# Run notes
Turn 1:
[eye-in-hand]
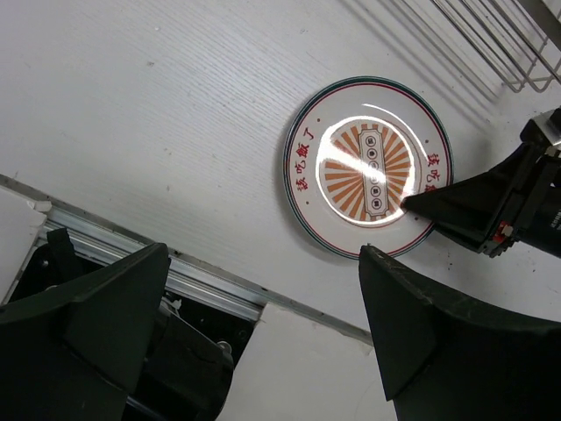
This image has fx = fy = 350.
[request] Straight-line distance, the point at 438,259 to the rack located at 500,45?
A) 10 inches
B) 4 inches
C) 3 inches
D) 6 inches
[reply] A
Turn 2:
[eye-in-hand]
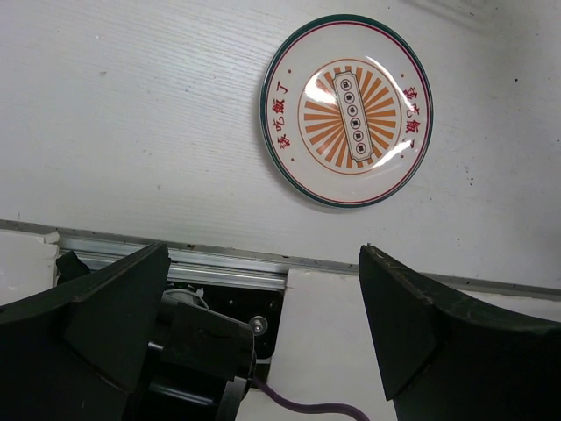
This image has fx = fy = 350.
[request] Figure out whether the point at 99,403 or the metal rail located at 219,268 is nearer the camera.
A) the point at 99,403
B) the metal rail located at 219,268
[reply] A
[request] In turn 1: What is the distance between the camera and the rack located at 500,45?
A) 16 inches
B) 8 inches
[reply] A
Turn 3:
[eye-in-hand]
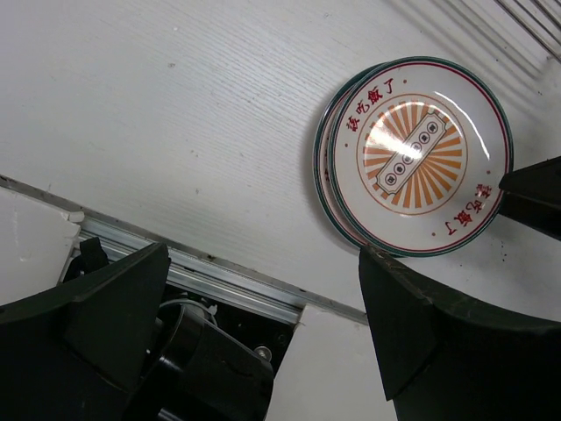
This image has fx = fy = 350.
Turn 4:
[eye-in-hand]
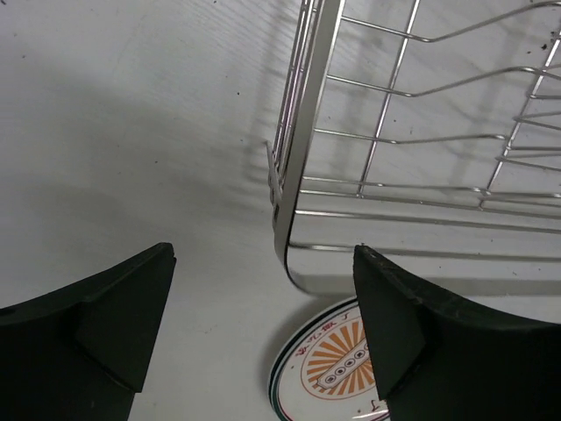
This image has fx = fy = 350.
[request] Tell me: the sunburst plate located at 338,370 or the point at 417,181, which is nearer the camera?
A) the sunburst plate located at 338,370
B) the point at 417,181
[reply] B
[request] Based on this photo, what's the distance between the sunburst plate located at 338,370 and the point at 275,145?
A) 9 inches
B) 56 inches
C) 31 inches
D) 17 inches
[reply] A
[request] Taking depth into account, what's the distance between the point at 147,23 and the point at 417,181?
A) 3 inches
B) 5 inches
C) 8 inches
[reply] C
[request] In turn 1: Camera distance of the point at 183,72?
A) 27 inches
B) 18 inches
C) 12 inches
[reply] C
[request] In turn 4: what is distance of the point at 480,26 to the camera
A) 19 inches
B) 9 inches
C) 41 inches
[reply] B
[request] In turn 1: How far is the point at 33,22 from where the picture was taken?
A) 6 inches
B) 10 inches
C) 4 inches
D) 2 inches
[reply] B
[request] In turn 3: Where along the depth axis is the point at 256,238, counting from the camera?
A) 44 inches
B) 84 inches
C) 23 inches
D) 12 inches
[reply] D
